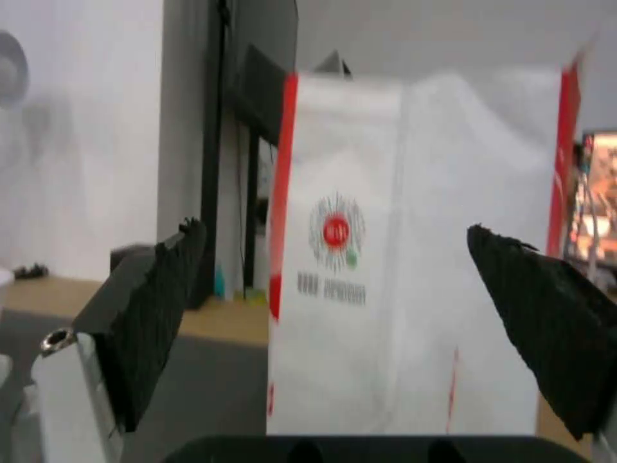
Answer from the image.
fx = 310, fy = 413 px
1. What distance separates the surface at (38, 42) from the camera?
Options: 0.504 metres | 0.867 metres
0.867 metres
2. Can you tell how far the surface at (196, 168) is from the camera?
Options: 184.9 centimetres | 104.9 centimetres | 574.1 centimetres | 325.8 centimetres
104.9 centimetres
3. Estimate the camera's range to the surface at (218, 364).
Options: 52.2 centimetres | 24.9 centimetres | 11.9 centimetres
52.2 centimetres
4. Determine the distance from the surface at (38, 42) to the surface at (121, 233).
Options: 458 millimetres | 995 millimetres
458 millimetres
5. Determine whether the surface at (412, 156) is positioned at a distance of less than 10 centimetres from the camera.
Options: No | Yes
No
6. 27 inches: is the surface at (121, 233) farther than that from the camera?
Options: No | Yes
Yes
